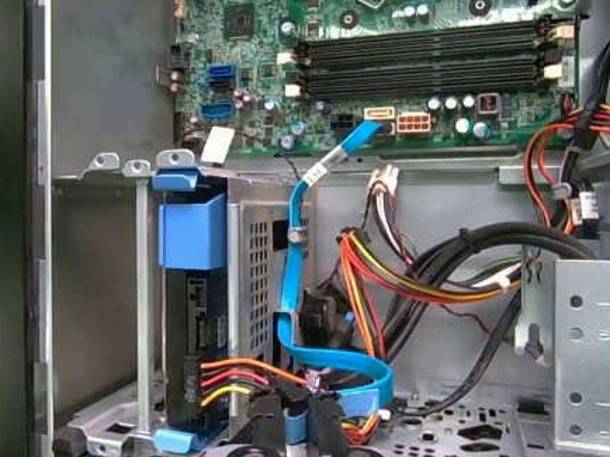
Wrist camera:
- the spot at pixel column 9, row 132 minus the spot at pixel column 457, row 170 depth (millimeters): -116
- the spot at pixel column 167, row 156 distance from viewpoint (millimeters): 222
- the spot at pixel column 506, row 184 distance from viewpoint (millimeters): 336
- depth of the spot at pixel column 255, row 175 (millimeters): 350
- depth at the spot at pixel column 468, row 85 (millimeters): 320
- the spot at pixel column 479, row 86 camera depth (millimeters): 319
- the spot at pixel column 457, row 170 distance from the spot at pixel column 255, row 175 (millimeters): 122
